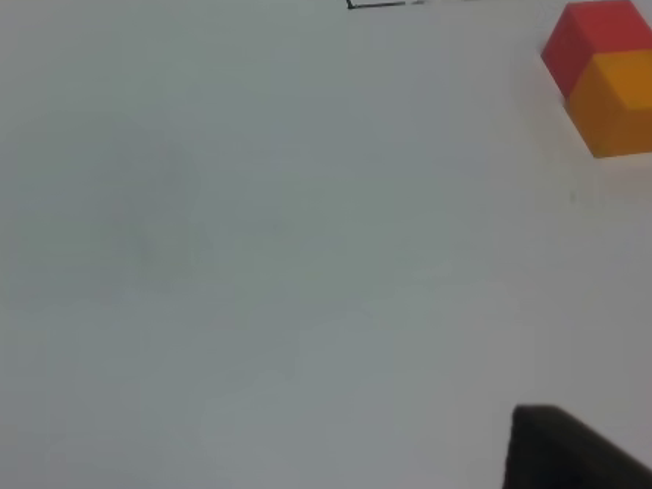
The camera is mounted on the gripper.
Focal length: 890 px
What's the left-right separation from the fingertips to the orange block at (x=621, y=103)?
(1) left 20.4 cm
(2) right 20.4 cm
(2) right 20.4 cm
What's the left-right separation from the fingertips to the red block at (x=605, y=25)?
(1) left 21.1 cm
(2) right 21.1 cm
(2) right 21.1 cm
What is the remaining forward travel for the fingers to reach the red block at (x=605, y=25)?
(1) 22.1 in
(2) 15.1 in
(2) 15.1 in
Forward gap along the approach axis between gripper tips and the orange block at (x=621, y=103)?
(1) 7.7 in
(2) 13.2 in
(2) 13.2 in
